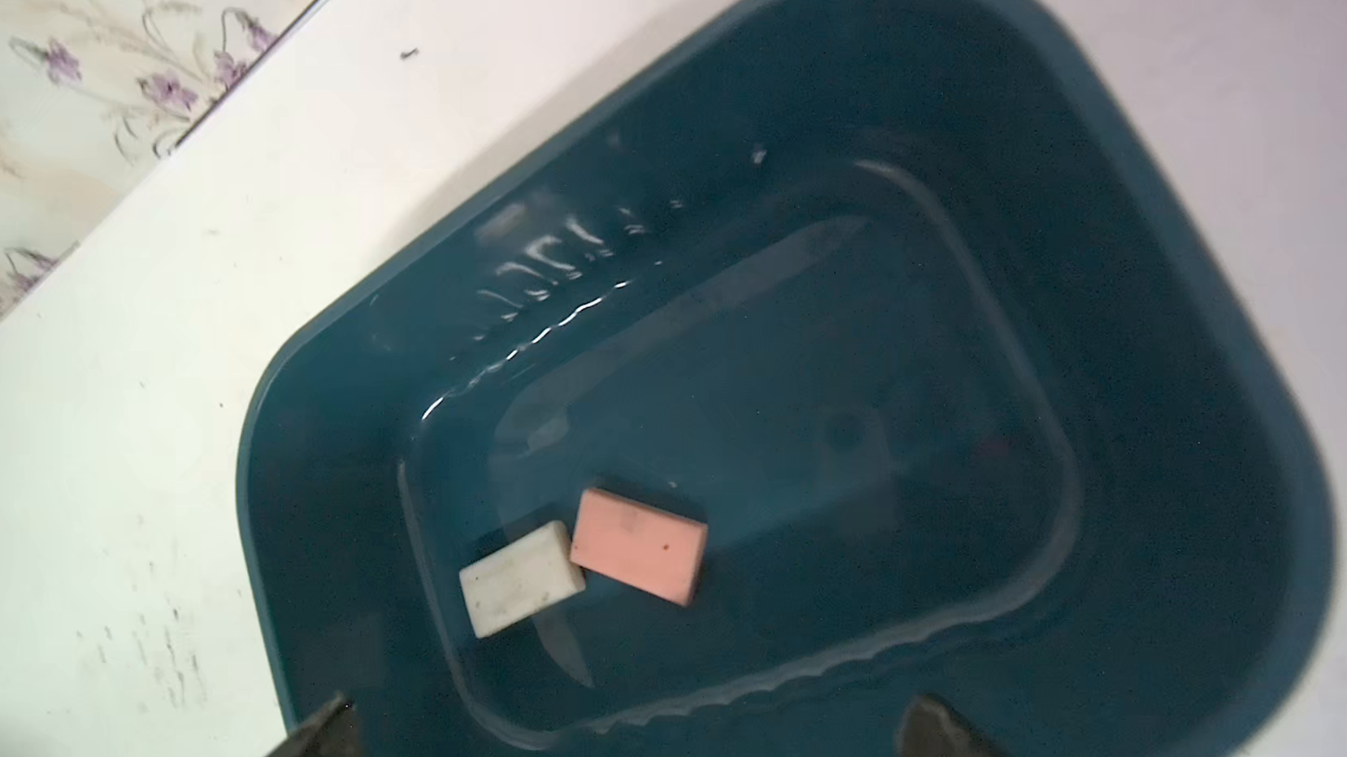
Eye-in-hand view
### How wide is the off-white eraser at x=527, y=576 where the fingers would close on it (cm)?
Approximately 2.5 cm

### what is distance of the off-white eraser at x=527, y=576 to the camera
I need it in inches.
Approximately 7.8 in

